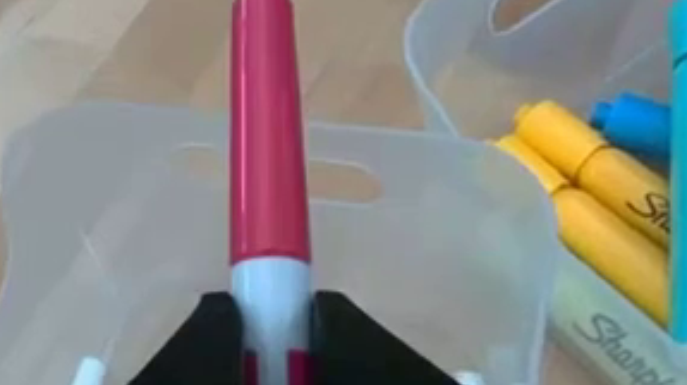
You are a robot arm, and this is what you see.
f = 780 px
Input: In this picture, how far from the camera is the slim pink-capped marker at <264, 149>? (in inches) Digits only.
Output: 4.4
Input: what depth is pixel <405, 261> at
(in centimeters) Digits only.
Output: 25.1
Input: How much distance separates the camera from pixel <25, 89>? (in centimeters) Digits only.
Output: 33.1
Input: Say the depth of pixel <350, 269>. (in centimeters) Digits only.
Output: 25.4
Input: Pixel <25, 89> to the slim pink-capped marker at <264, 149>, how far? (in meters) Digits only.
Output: 0.258
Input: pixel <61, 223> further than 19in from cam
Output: No
